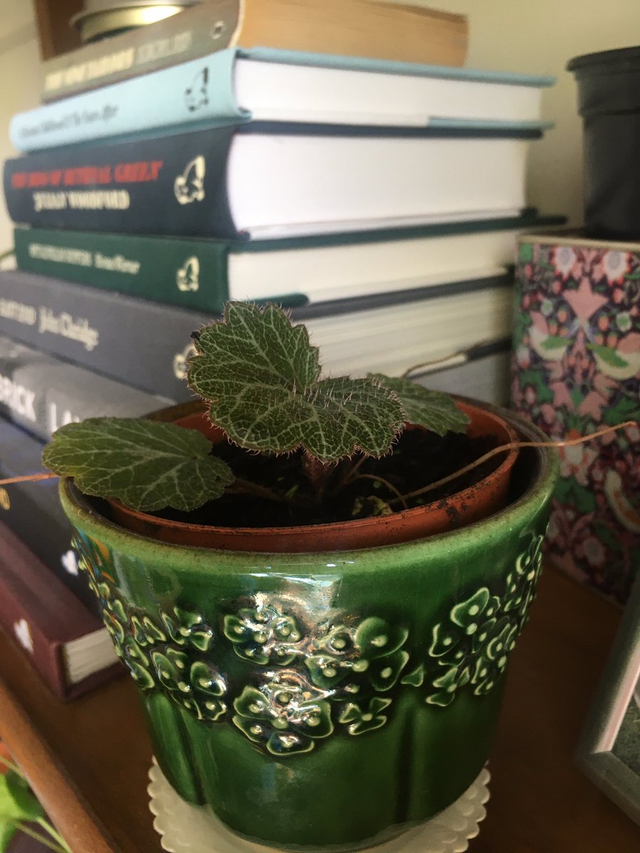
1. I want to know how far the spot at column 174, row 84 is from the camera. (Unit: cm)
35 centimetres
2. quick q: the terracotta inner pot at pixel column 338, row 530 farther from cam than the light blue book at pixel column 286, row 99? (yes/no)
no
3. Is the gap between the camera and the spot at column 631, row 310 smaller than 22 centimetres? (yes/no)
no
4. Estimate the real-world distance between the light blue book at pixel column 286, row 99 and the spot at column 174, row 84. (Unit: cm)
4 centimetres
